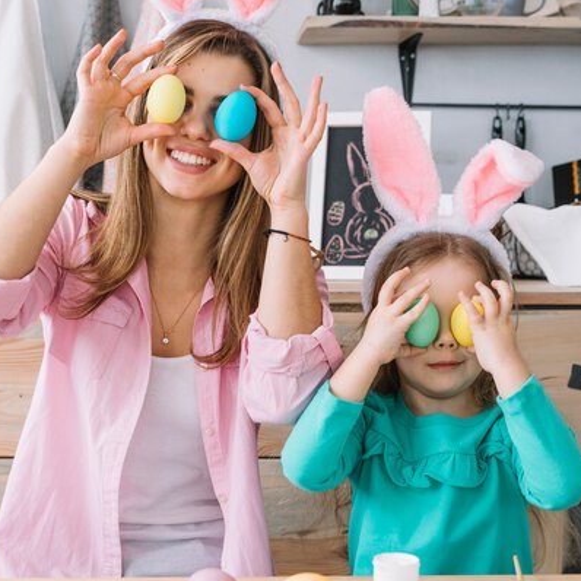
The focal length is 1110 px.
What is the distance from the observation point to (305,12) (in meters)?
2.69

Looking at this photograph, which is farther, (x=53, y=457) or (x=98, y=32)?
(x=98, y=32)

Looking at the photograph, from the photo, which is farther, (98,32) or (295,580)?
(98,32)

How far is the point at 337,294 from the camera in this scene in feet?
7.29

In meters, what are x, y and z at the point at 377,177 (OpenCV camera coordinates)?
(0.12, -0.15, 1.51)

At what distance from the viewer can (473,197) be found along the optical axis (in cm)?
149

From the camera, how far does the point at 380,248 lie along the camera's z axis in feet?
5.08

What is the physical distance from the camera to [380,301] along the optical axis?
137 cm

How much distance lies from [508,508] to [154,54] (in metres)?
0.76

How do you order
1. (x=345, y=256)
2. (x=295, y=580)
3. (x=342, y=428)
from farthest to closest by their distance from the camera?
(x=345, y=256)
(x=342, y=428)
(x=295, y=580)

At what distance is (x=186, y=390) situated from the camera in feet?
5.12

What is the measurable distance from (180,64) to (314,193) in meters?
1.06

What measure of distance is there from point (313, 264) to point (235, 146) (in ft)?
0.64

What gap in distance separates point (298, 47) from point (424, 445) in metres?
1.48

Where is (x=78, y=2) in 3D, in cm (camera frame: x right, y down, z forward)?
(-51, -69, 267)

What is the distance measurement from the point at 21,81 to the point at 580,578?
1815 millimetres

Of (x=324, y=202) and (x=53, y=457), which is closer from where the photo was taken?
(x=53, y=457)

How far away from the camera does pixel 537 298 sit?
2.21 metres

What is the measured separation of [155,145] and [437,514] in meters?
0.62

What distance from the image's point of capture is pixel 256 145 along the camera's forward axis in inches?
60.6

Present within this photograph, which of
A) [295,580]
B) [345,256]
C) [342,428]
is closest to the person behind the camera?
[295,580]

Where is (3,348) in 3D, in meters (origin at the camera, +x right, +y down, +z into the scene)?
(-0.58, 0.12, 2.21)

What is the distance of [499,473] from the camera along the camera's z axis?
4.73ft
